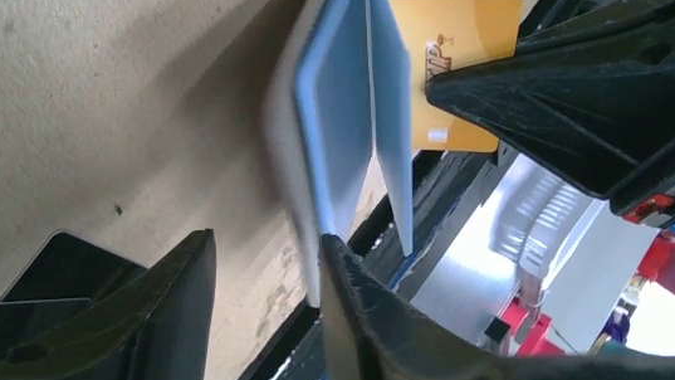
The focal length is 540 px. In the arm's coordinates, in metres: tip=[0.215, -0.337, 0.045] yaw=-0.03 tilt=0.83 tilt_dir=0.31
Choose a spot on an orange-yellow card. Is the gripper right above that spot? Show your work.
Orange-yellow card: pixel (456, 27)
Spot straight below the gripper: (182, 182)
Offset right in the image: about 0.103 m
Offset up in the image: about 0.032 m
Image right, in the arm's axes = (cos(yaw), sin(yaw)) = (cos(-0.03), sin(-0.03)) = (1.000, -0.030)
Image up, in the arm's axes = (-sin(yaw), cos(yaw)) = (0.030, 1.000)
Move = offset right * image right + offset up * image up = 0.103 * (1.000, -0.030) + 0.032 * (0.030, 1.000) = (0.104, 0.029) m
Target = tip + move = (0.215, -0.337) + (0.104, 0.029) = (0.319, -0.308) m
Length of the move = sqrt(0.104^2 + 0.029^2) = 0.108 m
Lined up (within 0.02 m)? 0.108 >= 0.02, so no
